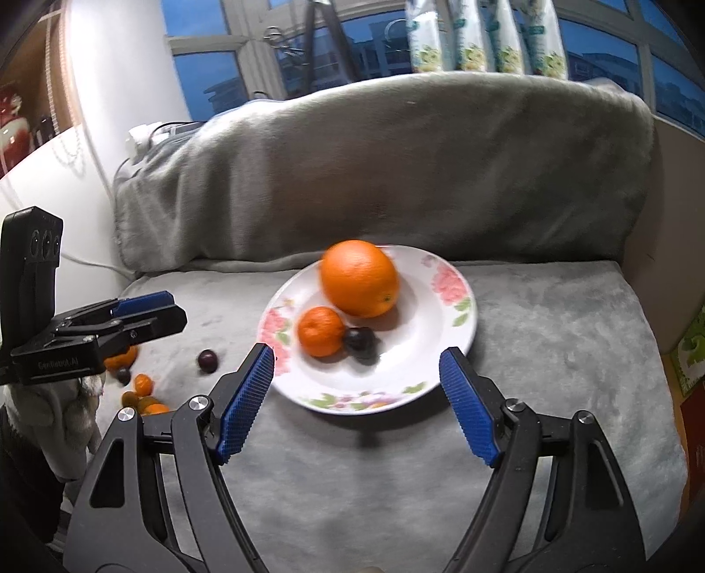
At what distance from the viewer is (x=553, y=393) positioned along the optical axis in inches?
5.54

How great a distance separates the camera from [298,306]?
25.1 cm

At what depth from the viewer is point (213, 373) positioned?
227 millimetres

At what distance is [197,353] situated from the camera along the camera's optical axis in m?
0.252

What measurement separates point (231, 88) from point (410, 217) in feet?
3.124

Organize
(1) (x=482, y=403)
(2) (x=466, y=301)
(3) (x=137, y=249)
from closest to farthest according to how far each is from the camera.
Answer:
(1) (x=482, y=403)
(2) (x=466, y=301)
(3) (x=137, y=249)

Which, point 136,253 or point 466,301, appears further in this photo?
point 136,253

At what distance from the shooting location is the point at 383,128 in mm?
209

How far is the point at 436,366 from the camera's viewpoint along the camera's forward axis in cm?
16.4

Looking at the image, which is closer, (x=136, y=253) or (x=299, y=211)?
(x=299, y=211)

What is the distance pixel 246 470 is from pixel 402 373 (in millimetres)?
136

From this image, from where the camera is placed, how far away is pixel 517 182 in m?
0.204

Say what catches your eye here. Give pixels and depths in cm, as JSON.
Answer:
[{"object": "loose dark plum", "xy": [207, 361], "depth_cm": 22.7}, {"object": "mandarin", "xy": [321, 331], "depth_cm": 20.2}, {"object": "white floral plate", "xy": [440, 326], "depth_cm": 19.8}]

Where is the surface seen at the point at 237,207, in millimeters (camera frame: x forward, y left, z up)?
(306, 145, 88)

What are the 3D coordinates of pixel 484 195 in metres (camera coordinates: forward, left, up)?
(0.223, -0.120, 0.077)

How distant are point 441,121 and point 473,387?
0.205 m

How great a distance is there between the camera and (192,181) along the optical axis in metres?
0.284

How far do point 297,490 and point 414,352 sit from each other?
0.131 meters
